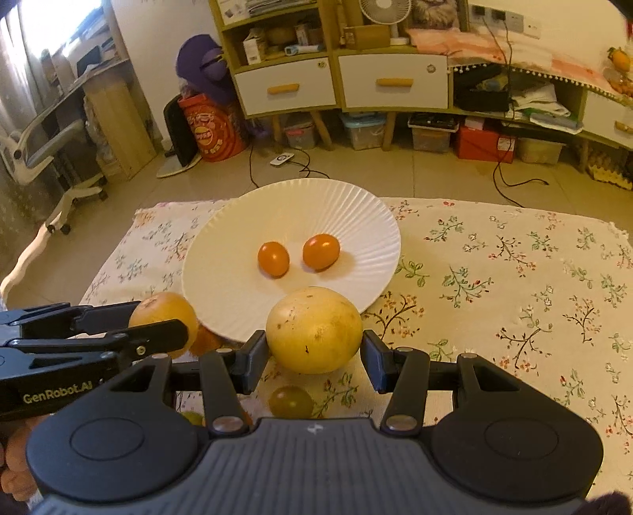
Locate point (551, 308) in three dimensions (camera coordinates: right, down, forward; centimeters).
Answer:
(21.9, 3.6, 20.4)

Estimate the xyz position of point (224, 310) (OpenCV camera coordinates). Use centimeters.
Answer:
(-7.7, 3.5, 24.3)

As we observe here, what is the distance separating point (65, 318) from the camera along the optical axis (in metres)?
0.151

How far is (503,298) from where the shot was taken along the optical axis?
0.225 m

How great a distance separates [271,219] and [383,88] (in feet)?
2.572

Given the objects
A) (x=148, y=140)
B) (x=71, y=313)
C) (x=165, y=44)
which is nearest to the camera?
(x=71, y=313)

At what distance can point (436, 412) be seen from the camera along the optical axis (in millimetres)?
179

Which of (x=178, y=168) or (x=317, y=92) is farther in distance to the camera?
(x=178, y=168)

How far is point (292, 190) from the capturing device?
1.079ft

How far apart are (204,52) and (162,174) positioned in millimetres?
661

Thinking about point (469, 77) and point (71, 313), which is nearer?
point (71, 313)

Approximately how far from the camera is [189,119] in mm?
1114

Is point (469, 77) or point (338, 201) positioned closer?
point (338, 201)

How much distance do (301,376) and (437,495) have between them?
19.8cm

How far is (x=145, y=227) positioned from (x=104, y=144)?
4.633 ft

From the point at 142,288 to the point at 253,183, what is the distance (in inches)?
31.67

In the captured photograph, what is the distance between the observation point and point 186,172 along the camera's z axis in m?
1.270

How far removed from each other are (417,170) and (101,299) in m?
0.960

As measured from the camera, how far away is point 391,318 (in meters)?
0.237

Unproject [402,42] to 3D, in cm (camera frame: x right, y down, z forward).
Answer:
(30.3, -77.6, 75.6)

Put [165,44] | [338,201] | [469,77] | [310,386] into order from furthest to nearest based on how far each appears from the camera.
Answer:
[165,44] > [469,77] > [338,201] > [310,386]

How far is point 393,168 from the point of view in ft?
3.127

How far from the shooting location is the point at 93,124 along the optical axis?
1.114 metres
